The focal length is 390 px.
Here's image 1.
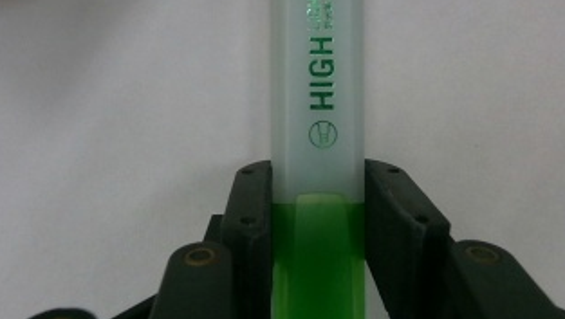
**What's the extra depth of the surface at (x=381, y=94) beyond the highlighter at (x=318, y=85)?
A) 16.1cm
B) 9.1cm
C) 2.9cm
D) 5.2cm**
C

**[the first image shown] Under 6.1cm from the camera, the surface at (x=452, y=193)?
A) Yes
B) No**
B

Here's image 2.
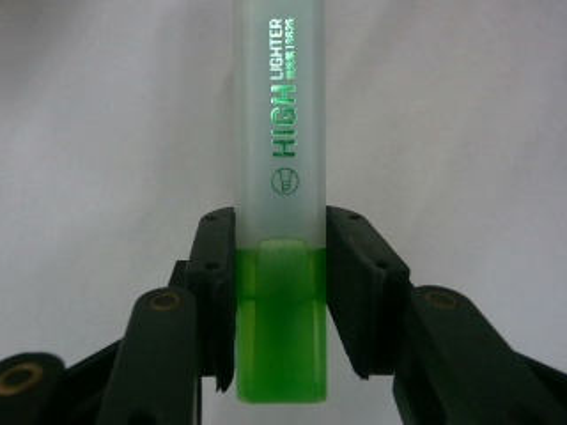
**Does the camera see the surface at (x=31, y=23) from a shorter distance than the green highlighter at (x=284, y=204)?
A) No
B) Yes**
A

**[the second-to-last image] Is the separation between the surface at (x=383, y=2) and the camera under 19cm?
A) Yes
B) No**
A

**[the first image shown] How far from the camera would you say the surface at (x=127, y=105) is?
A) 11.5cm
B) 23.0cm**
A

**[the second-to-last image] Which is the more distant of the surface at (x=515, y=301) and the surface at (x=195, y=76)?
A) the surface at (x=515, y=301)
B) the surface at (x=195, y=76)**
B

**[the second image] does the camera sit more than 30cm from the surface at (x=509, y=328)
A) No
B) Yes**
A

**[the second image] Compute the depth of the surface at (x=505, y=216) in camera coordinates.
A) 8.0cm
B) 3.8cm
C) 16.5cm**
C

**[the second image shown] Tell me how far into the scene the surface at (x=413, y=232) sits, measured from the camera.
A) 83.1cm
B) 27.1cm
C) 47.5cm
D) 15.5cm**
D

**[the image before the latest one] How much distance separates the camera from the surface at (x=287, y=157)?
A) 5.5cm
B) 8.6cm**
B

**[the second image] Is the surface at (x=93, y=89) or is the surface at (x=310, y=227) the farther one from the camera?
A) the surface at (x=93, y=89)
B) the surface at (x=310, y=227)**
A

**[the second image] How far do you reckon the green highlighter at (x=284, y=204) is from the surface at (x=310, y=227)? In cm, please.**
0.8cm.

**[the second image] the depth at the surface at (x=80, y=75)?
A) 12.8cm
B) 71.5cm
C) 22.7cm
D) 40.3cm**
A

